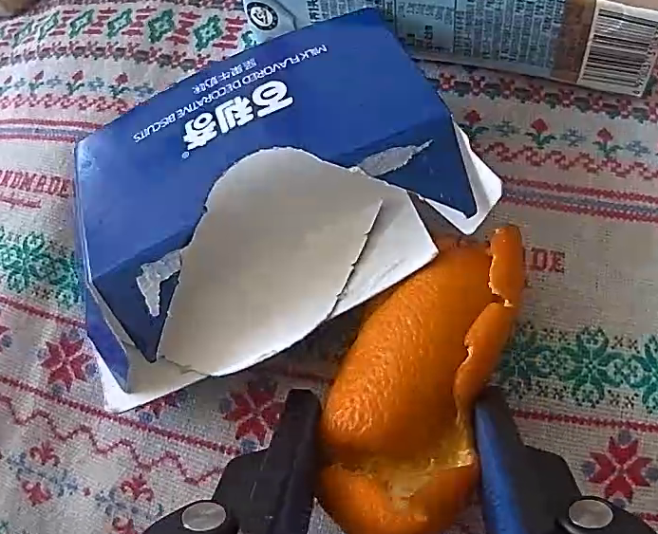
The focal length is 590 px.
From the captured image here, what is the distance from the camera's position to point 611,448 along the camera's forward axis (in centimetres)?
11.6

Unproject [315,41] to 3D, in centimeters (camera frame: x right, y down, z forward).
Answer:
(-0.4, -5.8, 14.2)

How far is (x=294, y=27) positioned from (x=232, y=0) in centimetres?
5.0

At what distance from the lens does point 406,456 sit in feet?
0.348

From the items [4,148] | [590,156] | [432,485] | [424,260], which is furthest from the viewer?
[4,148]

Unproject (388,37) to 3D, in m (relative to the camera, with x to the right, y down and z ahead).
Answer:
(0.014, -0.058, 0.139)

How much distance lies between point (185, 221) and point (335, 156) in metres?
0.035

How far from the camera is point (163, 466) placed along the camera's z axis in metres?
0.132

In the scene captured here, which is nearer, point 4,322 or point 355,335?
point 355,335

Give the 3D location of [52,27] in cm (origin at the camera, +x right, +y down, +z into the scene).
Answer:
(-11.1, -9.2, 19.8)

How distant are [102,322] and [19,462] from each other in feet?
0.179

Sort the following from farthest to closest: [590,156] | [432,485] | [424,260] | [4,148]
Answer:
[4,148], [590,156], [424,260], [432,485]

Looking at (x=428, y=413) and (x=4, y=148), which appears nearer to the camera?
(x=428, y=413)

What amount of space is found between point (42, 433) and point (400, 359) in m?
0.099

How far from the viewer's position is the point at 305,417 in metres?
0.110

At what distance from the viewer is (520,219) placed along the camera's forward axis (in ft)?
0.468

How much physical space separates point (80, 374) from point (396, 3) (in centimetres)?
12.9

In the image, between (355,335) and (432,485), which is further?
(355,335)

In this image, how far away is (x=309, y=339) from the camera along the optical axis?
0.454 feet

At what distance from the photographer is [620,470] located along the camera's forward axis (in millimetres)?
113

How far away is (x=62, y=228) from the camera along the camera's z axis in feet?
0.530

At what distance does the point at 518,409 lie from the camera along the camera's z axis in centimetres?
12.4
